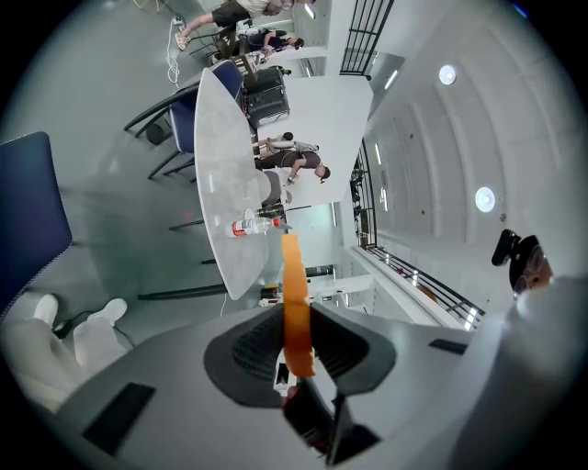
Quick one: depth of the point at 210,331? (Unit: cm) Approximately 5.7 cm.
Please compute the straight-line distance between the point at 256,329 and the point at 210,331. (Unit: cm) Approximately 2.5 cm.
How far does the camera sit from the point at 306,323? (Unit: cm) Approximately 9.4 cm.
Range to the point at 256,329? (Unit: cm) Approximately 6.8 cm.
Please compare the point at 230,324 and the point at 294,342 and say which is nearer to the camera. The point at 230,324.
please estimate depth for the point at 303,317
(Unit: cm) Approximately 9.5 cm.
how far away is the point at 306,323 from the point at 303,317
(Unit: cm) Approximately 0.6 cm.
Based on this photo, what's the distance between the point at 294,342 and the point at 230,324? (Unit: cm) Approximately 5.4 cm.
